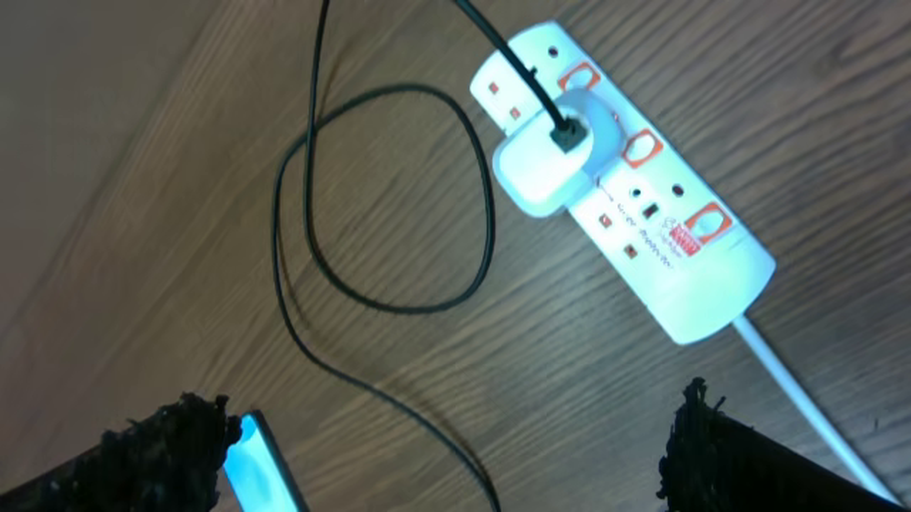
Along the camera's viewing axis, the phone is 43.0 cm out.
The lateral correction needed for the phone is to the left.
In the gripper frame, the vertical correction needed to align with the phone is 29.9 cm down.
